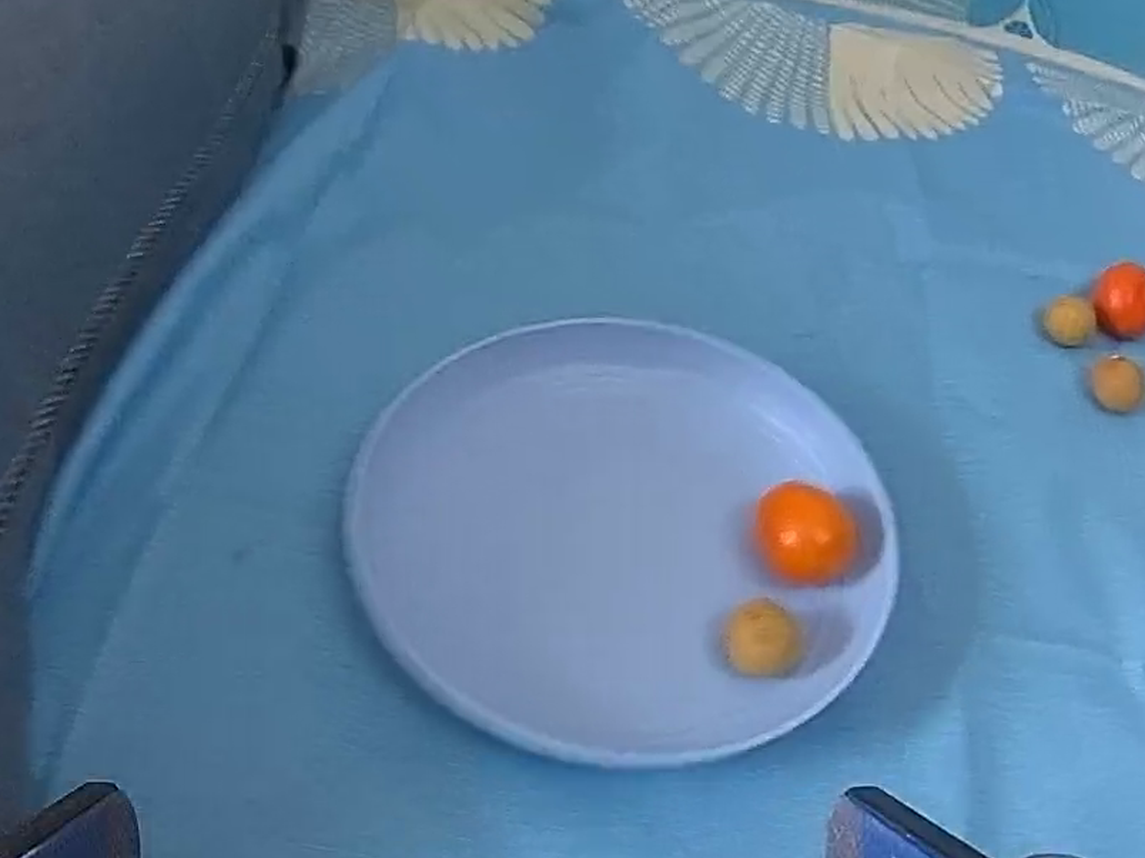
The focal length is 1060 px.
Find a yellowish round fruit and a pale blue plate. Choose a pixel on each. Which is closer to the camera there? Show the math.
Yellowish round fruit: at (760, 632), depth ≈ 34.7 cm
Pale blue plate: at (555, 503), depth ≈ 39.5 cm
Comparison: 34.7 < 39.5
Closer to the camera: yellowish round fruit
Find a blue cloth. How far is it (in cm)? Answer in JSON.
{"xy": [1117, 664], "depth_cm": 35.9}
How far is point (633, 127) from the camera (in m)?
0.542
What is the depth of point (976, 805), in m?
0.328
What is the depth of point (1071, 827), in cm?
32.2
